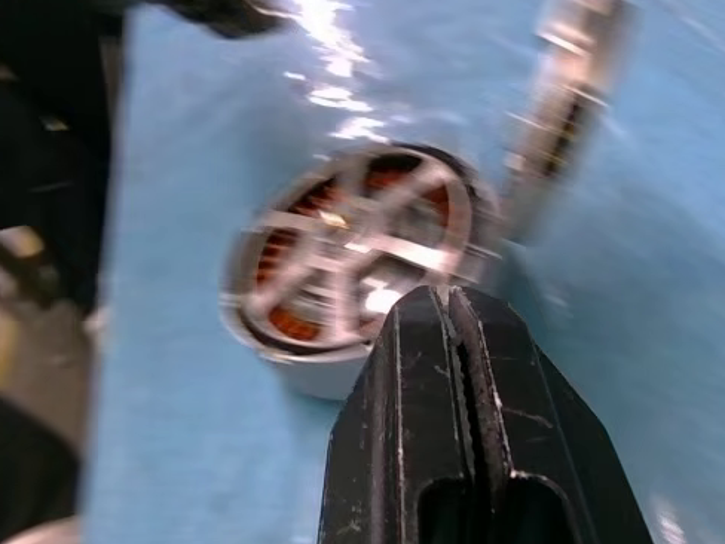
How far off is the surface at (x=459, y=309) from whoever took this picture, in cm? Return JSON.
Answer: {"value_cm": 8.5}
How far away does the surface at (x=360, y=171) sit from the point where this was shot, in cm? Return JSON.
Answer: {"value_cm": 20.8}
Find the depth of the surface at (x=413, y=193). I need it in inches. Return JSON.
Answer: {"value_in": 7.7}
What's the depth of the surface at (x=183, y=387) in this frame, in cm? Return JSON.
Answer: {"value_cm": 23.5}
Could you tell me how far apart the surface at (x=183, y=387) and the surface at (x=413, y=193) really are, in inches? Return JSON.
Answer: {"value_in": 4.7}
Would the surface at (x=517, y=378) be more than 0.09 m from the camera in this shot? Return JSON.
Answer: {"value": false}
